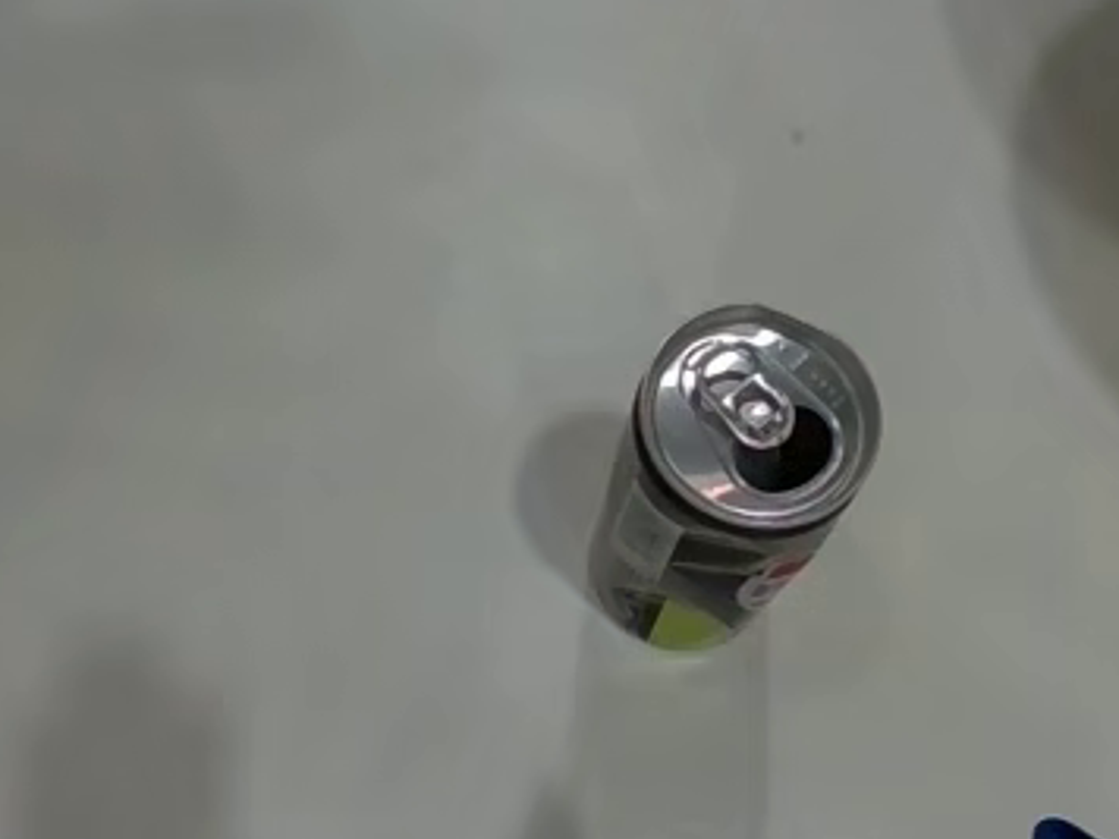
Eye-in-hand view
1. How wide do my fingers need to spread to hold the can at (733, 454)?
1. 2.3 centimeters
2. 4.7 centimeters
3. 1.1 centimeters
2.
